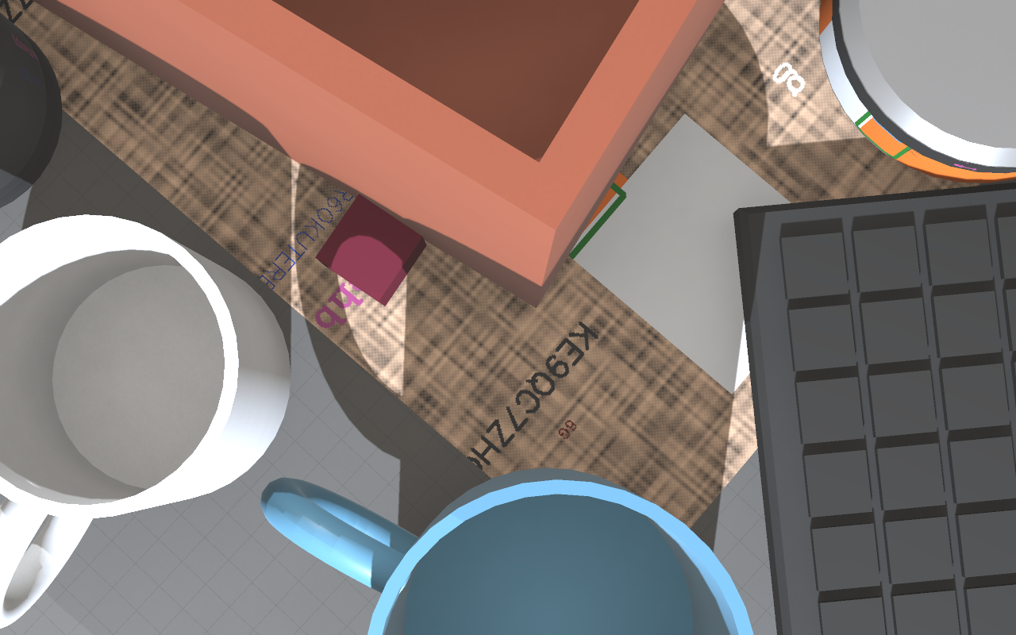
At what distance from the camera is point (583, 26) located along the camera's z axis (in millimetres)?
429

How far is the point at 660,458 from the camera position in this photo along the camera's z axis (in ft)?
1.39

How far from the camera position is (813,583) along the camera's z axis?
1.337 ft

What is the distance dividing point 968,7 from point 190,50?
19.8cm

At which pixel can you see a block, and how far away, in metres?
[371,250], 0.407 metres

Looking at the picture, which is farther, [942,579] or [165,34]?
[942,579]

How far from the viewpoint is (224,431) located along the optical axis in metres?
0.34

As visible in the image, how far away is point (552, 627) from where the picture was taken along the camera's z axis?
1.366 ft

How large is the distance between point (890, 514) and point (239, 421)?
0.562 ft

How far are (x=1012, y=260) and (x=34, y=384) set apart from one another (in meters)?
0.26

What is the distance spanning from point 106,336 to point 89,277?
2.2 cm

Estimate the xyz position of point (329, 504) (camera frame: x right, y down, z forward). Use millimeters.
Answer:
(-44, 46, 388)

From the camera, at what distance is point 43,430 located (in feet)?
1.31

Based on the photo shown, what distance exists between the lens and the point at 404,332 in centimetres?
42.6

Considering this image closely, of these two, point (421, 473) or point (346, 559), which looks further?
point (421, 473)

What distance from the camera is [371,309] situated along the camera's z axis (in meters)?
0.43

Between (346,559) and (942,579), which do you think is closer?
(346,559)

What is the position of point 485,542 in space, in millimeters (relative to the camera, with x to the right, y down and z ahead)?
(-6, 60, 418)
